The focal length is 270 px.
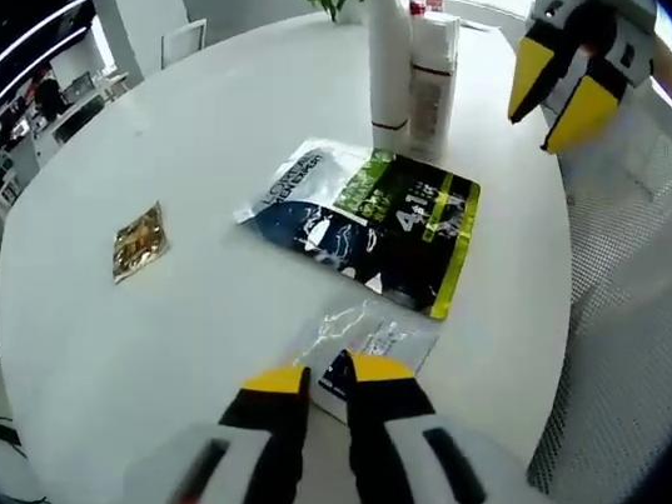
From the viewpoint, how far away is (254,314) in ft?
0.48

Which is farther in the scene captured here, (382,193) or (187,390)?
(382,193)

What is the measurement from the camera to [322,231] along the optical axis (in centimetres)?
17.2

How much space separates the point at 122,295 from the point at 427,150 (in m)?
0.28

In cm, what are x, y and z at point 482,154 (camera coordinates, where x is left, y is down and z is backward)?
(-14.2, -9.0, -21.2)

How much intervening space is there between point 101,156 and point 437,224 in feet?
1.69

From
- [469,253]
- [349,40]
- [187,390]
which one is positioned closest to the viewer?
[187,390]

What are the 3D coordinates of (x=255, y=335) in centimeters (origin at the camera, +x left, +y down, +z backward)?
(4.4, 4.8, -13.9)

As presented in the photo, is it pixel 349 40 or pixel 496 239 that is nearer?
pixel 496 239

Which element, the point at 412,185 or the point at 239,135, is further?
the point at 239,135

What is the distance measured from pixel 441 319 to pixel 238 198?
0.565ft

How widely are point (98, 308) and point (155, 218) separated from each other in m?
0.10

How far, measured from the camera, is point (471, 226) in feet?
0.55

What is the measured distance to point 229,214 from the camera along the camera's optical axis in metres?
0.19

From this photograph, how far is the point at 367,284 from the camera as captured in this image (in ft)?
0.49

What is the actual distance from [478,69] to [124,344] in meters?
0.64

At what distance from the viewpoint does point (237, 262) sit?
0.548 feet

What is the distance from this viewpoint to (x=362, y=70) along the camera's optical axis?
34.6 centimetres

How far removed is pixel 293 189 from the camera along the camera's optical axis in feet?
0.64

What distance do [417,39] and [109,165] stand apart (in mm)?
429

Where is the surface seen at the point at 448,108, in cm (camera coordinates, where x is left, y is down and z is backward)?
(-8.9, -10.8, -16.7)

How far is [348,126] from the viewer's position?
0.806 feet

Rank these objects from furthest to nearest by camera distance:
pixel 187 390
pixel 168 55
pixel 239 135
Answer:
1. pixel 168 55
2. pixel 239 135
3. pixel 187 390
